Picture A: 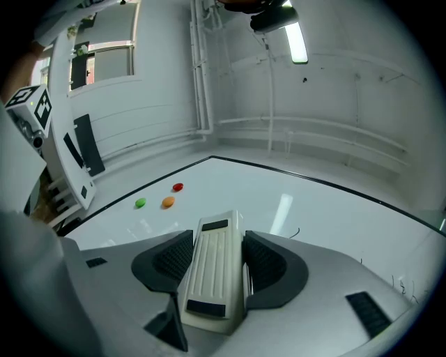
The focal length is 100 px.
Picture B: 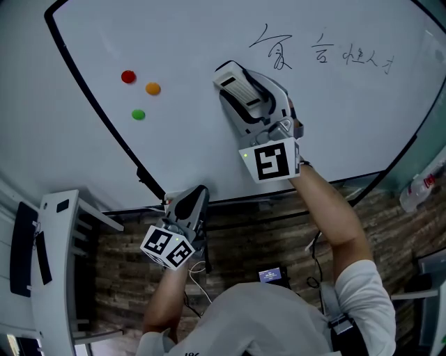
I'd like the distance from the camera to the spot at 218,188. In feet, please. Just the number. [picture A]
0.9
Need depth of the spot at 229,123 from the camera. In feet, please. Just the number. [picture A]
7.6
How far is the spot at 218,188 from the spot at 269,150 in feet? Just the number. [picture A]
4.9
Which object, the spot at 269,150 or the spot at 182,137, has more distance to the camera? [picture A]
spot at 182,137
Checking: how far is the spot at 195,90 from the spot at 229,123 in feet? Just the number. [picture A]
3.4
